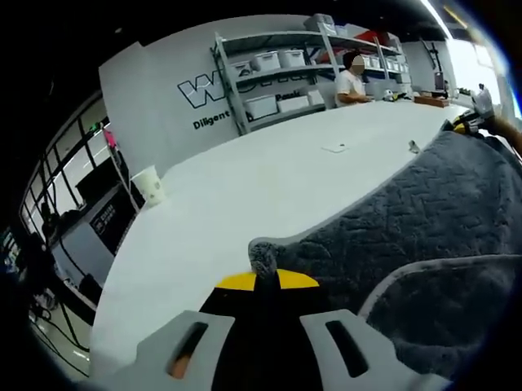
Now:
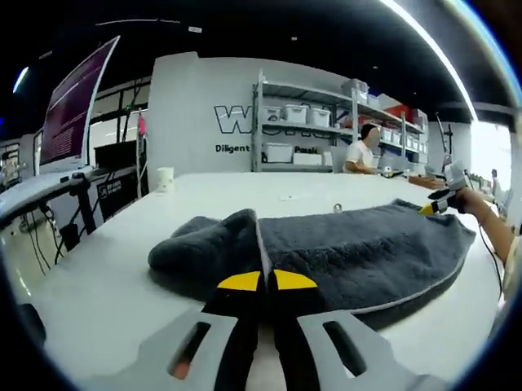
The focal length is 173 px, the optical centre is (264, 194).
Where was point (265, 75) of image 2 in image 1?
[221, 34]
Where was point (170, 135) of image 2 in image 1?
[143, 133]
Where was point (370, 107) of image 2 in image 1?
[341, 37]
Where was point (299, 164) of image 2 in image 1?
[286, 112]
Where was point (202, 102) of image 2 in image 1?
[163, 86]
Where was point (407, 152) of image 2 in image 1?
[390, 74]
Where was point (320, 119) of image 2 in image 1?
[295, 59]
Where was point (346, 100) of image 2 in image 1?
[315, 35]
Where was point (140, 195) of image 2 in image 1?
[137, 208]
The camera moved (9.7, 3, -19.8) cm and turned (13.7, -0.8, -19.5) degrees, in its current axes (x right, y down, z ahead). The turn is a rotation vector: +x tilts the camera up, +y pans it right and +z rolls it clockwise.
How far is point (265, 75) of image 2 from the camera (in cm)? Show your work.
Same point in image 1: (221, 34)
Lens distortion: too large to triangulate
Depth ≈ 244.8 cm
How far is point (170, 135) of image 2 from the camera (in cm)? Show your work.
Same point in image 1: (143, 133)
Lens distortion: too large to triangulate
Depth ≈ 232.1 cm
